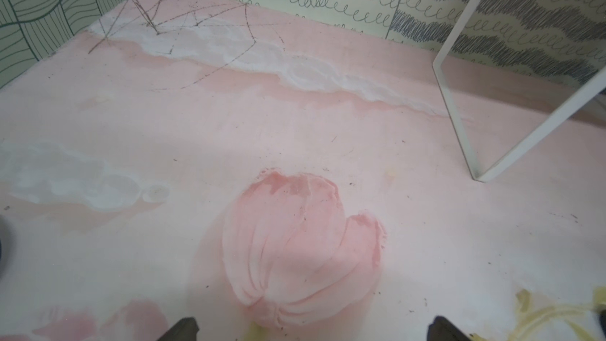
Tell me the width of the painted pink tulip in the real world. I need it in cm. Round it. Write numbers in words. Ten centimetres.
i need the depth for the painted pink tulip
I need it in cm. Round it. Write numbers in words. Sixteen centimetres.
